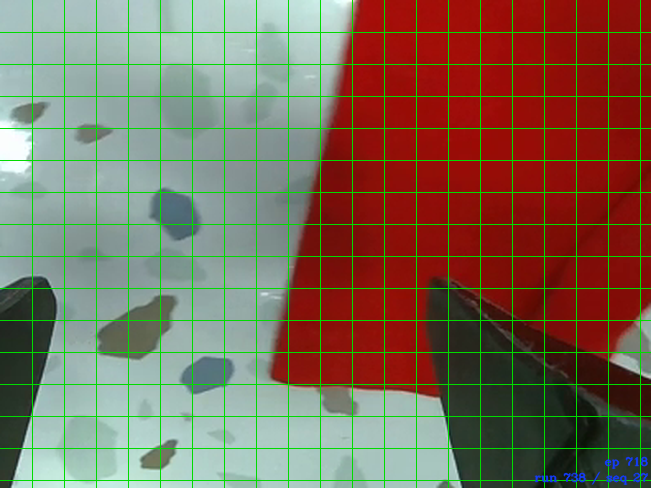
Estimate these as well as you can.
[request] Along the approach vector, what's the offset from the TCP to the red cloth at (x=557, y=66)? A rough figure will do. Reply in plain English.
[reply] Approximately 6 centimeters.
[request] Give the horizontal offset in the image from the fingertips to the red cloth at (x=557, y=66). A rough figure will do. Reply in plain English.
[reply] My estimate is 9 centimeters to the right.
